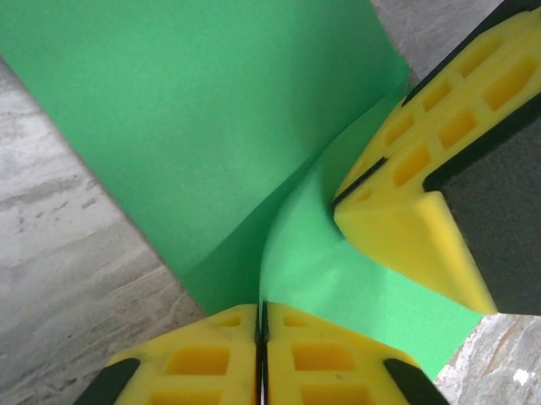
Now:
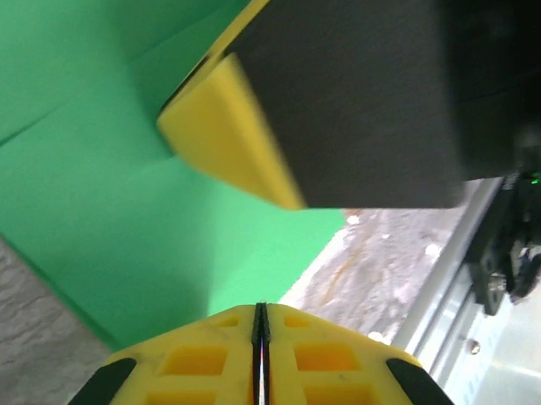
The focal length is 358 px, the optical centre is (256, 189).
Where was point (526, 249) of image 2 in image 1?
out of view
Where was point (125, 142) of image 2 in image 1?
[303, 234]
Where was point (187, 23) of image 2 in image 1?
[350, 117]
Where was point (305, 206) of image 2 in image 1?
[496, 311]
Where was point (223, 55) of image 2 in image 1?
[423, 186]
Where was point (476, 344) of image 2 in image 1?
out of view
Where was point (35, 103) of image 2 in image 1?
[238, 212]
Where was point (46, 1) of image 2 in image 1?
[244, 127]
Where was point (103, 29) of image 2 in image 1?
[284, 140]
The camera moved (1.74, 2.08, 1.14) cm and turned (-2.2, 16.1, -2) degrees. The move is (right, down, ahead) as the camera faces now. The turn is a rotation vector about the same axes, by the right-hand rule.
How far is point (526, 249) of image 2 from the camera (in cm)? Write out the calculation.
Match in image 1: out of view, so can't triangulate
Estimated depth ≈ 28.7 cm
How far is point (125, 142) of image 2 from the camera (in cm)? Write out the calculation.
Match in image 1: (303, 234)
Lens distortion: small
Corrected for the turn = (303, 234) rotated by (2.2, -16.1, 2) degrees = (200, 220)
Parallax in y = 220 - 142 = 78 px
Pixels from centre = 220 - 189 = 31 px
Depth = (focal length × move down - pixels from centre × move ahead) / parallax = (358 × 2.08 - 31 × 1.14) / 78 = (744.64 - 35.34) / 78 = 709.3 / 78 = 9.1 cm
